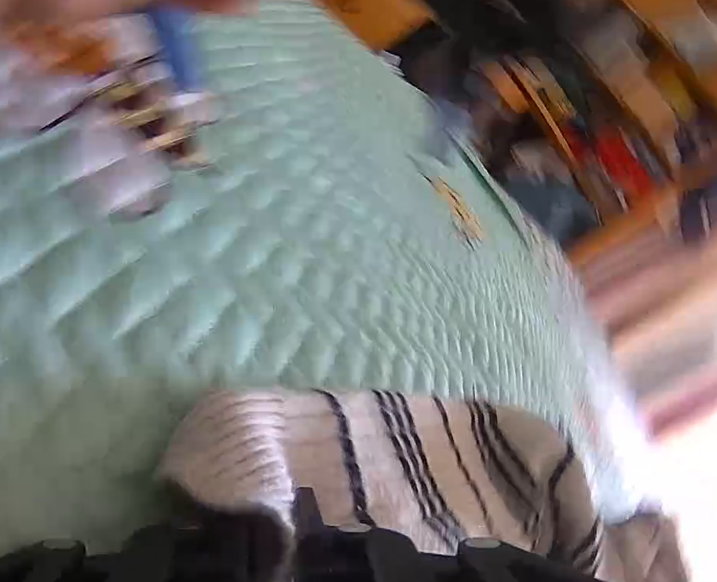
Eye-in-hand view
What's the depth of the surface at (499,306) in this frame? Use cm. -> 54.0 centimeters.
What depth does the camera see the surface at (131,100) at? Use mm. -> 214 millimeters.
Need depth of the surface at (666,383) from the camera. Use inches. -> 82.3 inches.
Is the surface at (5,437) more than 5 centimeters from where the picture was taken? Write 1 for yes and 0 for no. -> 1
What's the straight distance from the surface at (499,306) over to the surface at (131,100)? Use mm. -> 404 millimeters.
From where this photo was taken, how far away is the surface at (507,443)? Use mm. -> 282 millimeters.
